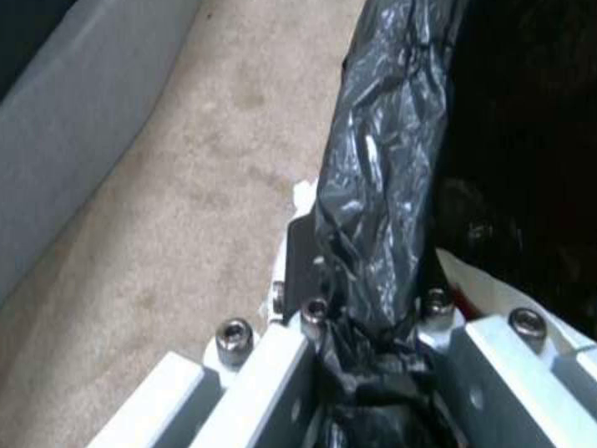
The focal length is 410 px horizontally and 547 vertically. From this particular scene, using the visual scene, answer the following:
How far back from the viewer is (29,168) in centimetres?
54.1

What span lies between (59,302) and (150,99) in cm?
30.4

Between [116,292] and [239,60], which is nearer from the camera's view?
[116,292]

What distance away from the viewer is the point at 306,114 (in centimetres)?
69.2

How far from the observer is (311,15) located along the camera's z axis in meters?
0.827

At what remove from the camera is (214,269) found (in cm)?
56.9

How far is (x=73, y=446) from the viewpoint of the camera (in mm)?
474

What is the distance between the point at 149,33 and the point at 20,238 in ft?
1.049

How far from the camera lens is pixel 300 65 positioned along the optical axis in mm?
755

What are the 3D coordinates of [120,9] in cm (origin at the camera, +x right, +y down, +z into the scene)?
(-26.8, -24.2, 60.9)

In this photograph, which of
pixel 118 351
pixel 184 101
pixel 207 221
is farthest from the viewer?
pixel 184 101

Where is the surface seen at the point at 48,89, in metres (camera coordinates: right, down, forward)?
(-0.327, -0.132, 0.528)

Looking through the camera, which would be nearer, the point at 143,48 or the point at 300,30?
the point at 143,48

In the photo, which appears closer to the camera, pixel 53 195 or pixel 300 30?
pixel 53 195

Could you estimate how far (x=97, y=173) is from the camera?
0.659 meters

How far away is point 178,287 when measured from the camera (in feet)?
1.845

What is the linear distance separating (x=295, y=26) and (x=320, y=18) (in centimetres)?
5.0

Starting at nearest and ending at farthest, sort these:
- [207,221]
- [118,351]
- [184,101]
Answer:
[118,351] → [207,221] → [184,101]

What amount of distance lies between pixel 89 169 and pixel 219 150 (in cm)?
20.4

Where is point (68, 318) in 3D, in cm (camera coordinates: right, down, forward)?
(-31.6, 9.7, 56.0)

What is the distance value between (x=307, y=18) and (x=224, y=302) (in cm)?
49.2

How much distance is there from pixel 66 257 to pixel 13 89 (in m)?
0.202

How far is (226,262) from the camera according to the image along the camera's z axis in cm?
57.1
